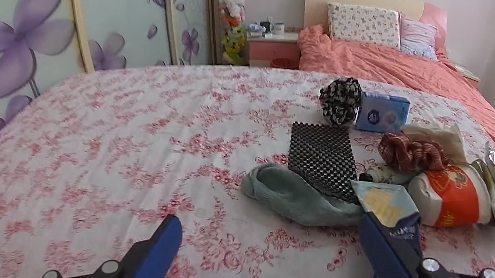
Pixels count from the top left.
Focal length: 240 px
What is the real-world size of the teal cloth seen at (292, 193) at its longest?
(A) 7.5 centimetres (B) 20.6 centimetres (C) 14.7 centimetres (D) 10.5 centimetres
(D)
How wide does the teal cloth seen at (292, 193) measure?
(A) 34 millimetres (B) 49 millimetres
(A)
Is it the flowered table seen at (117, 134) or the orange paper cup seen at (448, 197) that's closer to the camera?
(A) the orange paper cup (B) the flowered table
(A)
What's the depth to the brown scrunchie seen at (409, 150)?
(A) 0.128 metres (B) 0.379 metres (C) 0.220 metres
(C)
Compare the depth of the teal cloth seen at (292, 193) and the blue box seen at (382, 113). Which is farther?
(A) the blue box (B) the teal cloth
(A)
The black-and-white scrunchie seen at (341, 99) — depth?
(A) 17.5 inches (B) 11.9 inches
(B)
